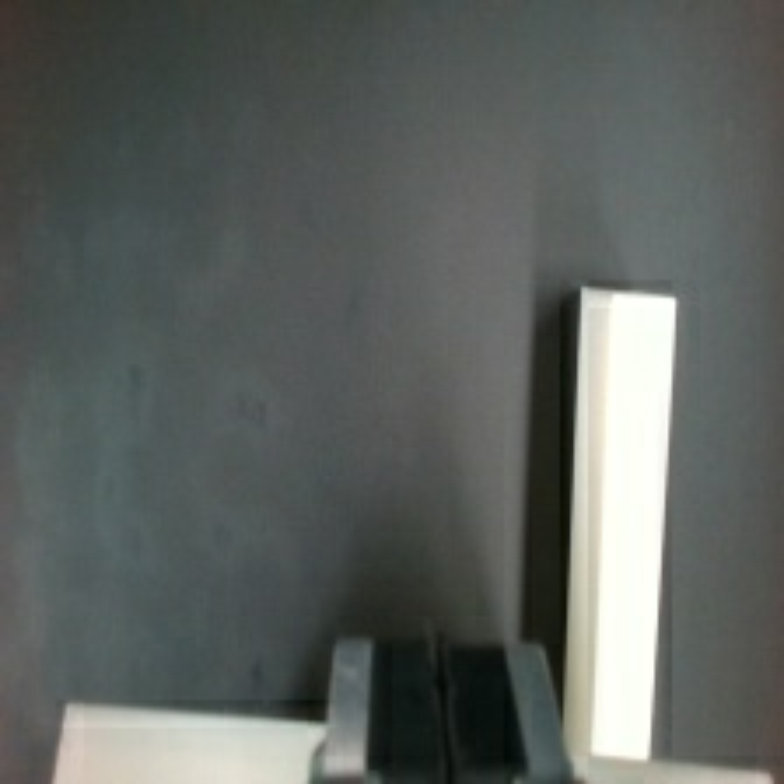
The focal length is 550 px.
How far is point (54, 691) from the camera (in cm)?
21.8
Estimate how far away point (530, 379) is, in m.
0.213
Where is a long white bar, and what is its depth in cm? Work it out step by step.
Pixel: (624, 526)
Opposite edges: (573, 522), (663, 526)
Size in pixels = √((663 − 573)² + (526 − 522)²) = 90 px
Actual size ≈ 3.2 cm
Distance = focal length × actual size / size in pixels = 550 × 3.2 / 90 = 19.6 cm
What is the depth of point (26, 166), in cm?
20.1
